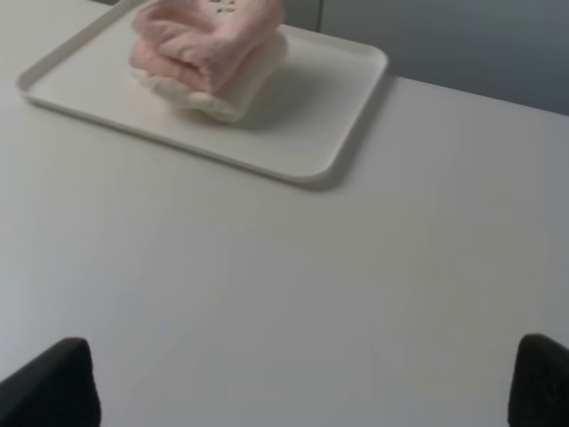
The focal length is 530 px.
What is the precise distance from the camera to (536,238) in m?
0.460

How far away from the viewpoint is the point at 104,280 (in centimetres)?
40.6

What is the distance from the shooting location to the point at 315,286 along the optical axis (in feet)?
1.349

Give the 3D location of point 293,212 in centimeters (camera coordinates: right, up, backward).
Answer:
(0.8, 0.5, -46.4)

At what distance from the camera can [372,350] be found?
1.245 ft

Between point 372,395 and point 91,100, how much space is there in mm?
400

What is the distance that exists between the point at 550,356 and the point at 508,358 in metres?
0.310

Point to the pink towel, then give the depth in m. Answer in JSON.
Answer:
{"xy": [205, 35], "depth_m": 0.491}

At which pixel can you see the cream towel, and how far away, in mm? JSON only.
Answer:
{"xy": [222, 100], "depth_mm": 502}

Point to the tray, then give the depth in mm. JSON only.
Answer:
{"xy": [329, 97], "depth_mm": 581}

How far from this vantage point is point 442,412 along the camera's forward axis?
0.355 metres

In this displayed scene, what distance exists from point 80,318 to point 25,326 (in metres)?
0.037

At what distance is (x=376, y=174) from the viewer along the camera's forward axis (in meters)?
0.501

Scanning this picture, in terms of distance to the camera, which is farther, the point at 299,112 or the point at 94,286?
the point at 299,112

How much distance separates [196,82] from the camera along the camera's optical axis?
49.0 centimetres

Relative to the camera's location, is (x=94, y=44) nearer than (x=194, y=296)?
No

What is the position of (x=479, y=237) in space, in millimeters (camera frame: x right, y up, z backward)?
(166, -16, -459)

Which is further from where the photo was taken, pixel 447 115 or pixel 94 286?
pixel 447 115

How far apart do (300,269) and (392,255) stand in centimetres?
7.9

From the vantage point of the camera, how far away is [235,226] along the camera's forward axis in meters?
0.448
